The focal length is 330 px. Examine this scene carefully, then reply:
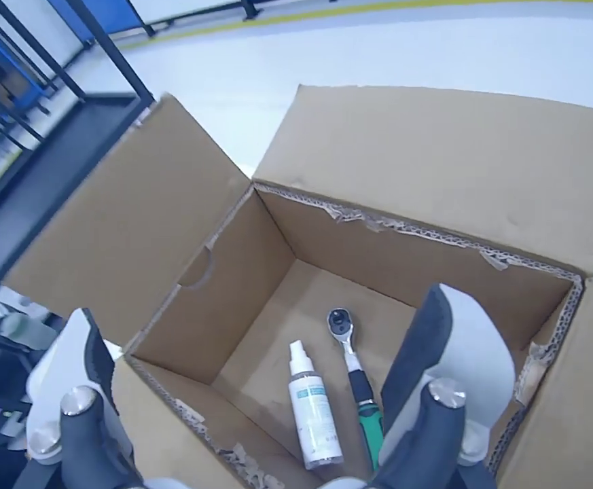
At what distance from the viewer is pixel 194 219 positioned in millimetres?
340

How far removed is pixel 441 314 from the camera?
0.294 ft

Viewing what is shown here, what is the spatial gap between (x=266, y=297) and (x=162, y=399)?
218 mm

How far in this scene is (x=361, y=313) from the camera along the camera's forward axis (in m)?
0.407

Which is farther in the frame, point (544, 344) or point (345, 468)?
point (345, 468)

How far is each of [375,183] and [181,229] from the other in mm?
194

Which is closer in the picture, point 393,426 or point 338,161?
point 393,426

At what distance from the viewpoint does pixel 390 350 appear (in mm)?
372

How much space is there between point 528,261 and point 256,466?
25.7 centimetres

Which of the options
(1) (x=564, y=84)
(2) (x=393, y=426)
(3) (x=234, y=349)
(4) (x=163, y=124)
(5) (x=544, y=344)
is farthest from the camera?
(1) (x=564, y=84)

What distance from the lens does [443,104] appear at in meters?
0.301

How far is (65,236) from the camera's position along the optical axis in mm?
269

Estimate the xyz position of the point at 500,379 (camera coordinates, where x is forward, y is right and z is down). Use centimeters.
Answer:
(7.8, 4.8, 3.2)

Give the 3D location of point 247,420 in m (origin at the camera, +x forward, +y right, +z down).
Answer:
(0.366, -0.058, 0.207)

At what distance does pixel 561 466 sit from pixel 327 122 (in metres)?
0.321

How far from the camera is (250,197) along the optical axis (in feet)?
1.244

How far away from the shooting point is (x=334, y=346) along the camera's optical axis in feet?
1.297

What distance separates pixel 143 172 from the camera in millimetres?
304

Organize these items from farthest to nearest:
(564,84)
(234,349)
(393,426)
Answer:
(564,84) > (234,349) > (393,426)

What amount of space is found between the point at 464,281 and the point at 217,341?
286mm

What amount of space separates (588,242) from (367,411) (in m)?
0.239

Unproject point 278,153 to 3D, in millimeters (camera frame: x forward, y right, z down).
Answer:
(366, -22, -96)
